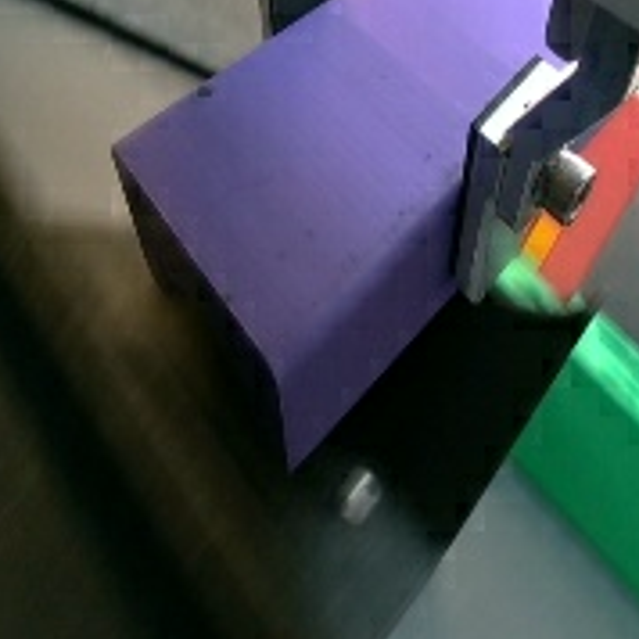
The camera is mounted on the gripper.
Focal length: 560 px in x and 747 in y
The spot at (131, 123) sits 26 centimetres from the camera.
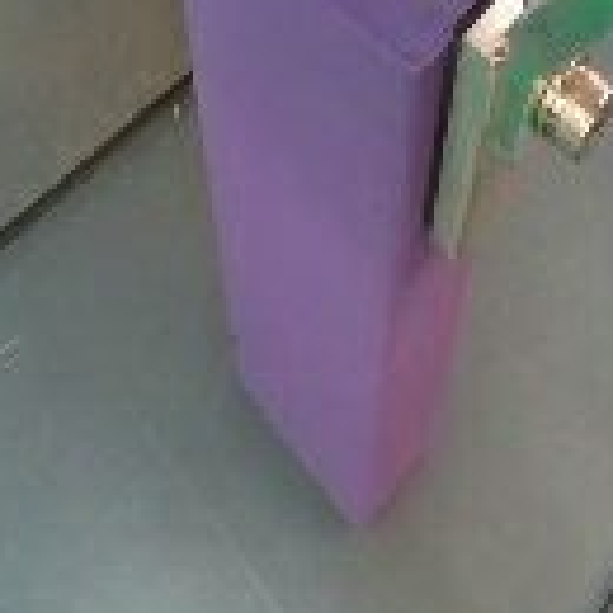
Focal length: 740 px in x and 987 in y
The spot at (21, 252) sits 27 centimetres from the camera.
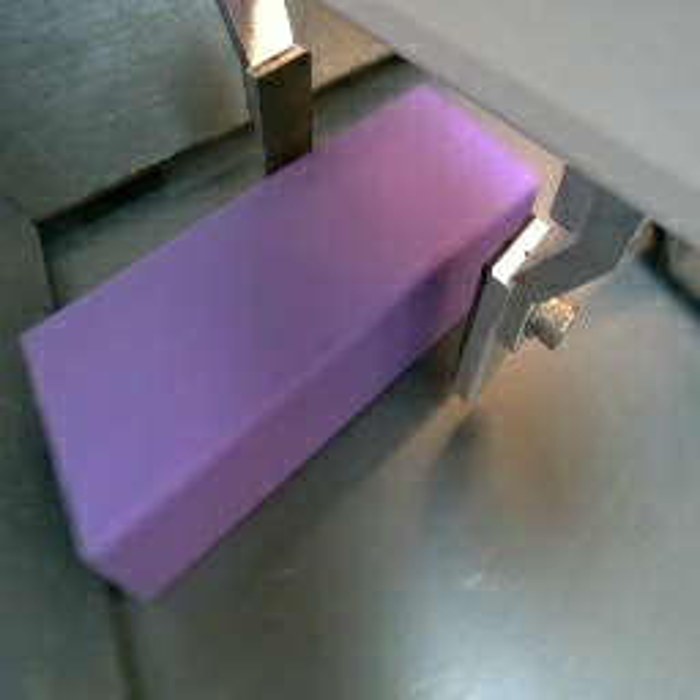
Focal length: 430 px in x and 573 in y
The spot at (94, 553) sits 9 centimetres from the camera.
